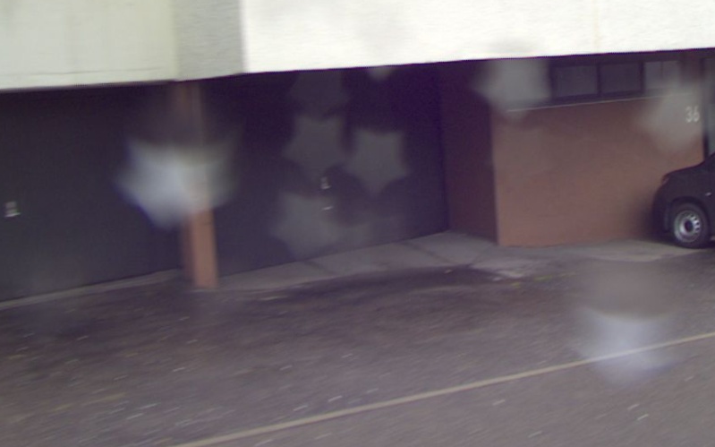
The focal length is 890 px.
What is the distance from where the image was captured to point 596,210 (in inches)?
516

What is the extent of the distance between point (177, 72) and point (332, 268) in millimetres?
3088

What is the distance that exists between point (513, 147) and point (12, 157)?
248 inches

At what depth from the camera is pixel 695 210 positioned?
1241cm

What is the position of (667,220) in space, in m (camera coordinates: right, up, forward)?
(4.57, 0.03, 12.86)

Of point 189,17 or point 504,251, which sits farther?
point 504,251

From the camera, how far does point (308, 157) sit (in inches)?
462

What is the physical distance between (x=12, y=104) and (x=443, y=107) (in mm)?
5771

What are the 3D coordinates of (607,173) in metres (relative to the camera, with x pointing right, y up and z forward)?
(3.78, 0.73, 13.18)

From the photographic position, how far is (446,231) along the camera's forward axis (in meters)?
12.9

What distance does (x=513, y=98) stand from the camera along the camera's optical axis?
12154 millimetres

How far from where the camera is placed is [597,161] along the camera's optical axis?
1307 cm

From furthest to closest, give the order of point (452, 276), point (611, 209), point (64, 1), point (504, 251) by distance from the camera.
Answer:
point (611, 209)
point (504, 251)
point (452, 276)
point (64, 1)

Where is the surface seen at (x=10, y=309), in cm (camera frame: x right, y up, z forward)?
(-356, -83, 959)

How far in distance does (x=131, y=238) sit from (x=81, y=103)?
160 centimetres

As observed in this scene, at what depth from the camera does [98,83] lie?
9175mm

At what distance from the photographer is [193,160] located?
975 centimetres

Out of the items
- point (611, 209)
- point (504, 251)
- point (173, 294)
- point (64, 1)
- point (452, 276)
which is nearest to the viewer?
point (64, 1)

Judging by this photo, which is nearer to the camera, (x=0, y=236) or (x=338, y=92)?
(x=0, y=236)

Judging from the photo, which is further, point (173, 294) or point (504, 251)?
point (504, 251)

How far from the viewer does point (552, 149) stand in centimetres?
1253

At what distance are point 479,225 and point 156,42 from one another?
5.27 m

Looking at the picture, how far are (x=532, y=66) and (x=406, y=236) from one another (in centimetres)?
292
